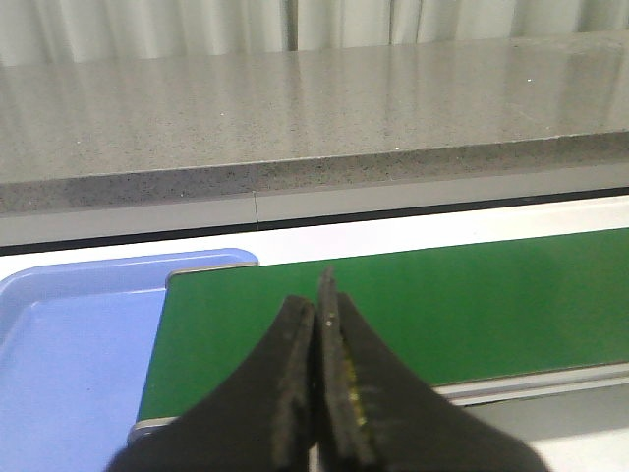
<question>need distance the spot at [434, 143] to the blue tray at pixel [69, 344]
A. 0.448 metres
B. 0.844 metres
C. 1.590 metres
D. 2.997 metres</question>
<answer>A.</answer>
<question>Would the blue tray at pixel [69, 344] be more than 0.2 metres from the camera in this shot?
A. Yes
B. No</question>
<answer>A.</answer>
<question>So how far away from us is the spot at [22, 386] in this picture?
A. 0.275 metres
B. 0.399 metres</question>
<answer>B.</answer>
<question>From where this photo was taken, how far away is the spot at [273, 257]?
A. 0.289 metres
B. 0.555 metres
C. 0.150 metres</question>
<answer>B.</answer>
